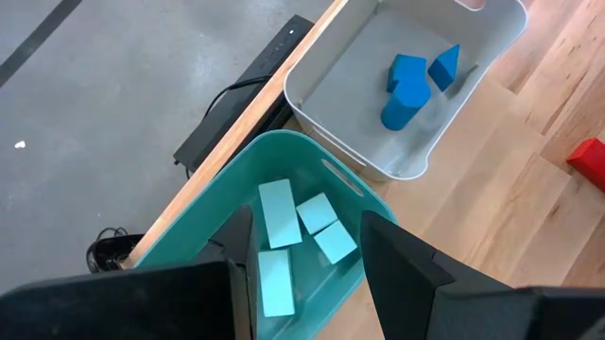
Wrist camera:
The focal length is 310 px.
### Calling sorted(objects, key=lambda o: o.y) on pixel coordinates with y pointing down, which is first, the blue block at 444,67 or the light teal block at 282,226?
The blue block

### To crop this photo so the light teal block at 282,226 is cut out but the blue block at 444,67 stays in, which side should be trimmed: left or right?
Left

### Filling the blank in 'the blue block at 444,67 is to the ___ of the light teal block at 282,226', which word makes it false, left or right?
Left

